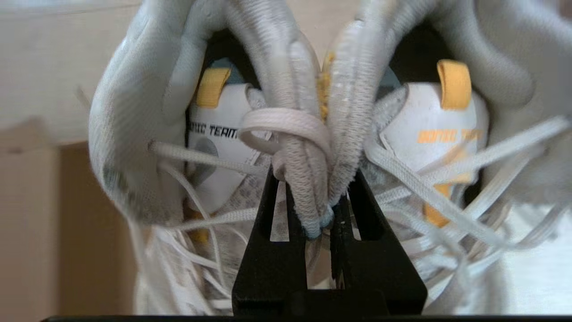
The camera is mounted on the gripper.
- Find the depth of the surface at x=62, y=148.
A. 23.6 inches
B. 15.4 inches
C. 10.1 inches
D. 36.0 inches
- B
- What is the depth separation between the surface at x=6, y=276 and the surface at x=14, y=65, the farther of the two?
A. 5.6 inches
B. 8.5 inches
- A
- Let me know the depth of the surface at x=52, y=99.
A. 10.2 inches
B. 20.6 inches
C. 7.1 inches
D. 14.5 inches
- B
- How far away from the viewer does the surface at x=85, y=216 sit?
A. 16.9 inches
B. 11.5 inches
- A
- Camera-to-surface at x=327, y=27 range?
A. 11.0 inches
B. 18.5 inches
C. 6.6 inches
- B
